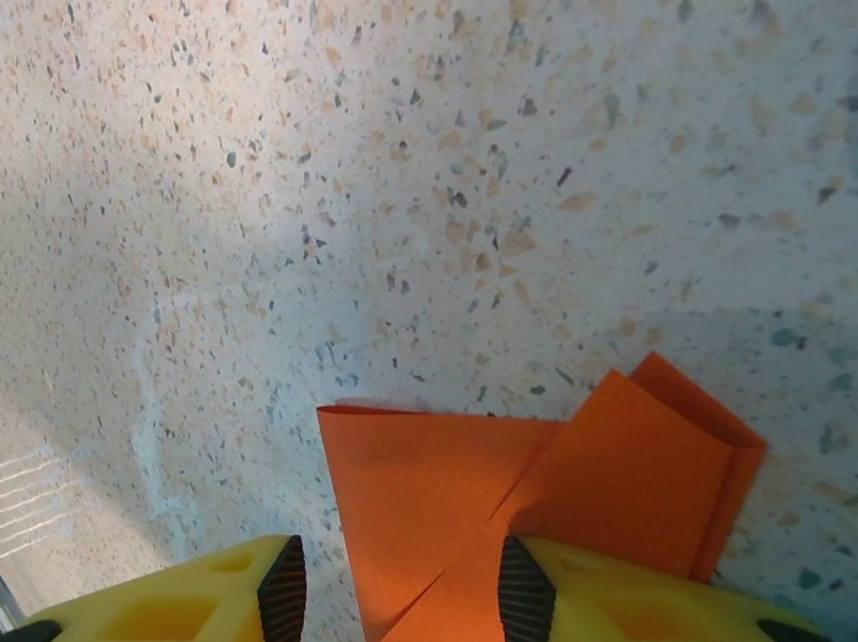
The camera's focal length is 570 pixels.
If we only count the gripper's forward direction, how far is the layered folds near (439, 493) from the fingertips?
About 0.4 inches
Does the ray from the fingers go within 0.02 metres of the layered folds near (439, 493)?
Yes
